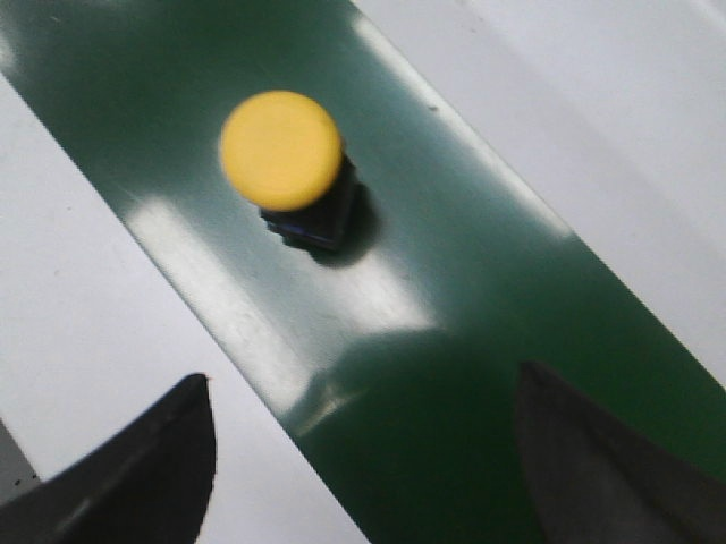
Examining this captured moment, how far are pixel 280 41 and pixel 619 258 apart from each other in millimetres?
208

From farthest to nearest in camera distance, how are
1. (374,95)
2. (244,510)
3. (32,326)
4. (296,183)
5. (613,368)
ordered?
(32,326) → (244,510) → (374,95) → (613,368) → (296,183)

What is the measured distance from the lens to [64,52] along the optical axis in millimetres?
269

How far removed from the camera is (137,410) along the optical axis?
311 millimetres

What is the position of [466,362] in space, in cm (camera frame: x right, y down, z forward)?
(4.4, 4.3, 23.1)

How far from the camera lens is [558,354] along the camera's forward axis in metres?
0.229

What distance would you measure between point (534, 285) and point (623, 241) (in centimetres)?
10.1

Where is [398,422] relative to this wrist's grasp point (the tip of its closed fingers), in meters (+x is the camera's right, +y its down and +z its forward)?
(0.013, 0.035, 0.113)

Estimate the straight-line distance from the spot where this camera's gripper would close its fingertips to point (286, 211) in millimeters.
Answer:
83

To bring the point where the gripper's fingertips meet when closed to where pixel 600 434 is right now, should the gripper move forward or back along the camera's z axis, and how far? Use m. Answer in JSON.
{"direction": "back", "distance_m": 0.031}

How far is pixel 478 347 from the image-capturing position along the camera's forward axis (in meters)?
0.232

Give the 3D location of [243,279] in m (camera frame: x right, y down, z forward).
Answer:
(-0.051, 0.009, 0.246)

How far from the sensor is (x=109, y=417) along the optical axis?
12.27 inches

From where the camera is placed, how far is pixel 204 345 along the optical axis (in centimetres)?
31.4

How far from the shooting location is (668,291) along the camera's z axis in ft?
0.980

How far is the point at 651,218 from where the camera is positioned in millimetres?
305

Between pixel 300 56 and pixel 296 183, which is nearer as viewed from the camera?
pixel 296 183

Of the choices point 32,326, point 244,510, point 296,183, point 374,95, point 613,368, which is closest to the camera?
point 296,183

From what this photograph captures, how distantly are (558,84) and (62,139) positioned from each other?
0.860ft

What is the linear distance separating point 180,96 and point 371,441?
0.177m

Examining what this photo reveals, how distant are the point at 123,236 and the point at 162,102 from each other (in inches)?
3.94

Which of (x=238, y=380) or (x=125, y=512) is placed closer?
(x=125, y=512)

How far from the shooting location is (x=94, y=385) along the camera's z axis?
1.033ft

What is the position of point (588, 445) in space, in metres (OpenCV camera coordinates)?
(0.035, 0.028, 0.085)

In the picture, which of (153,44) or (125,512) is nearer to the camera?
(125,512)

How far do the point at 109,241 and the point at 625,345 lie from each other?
276 millimetres

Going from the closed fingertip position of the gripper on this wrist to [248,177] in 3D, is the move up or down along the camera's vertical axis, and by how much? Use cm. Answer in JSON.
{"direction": "up", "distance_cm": 5.7}
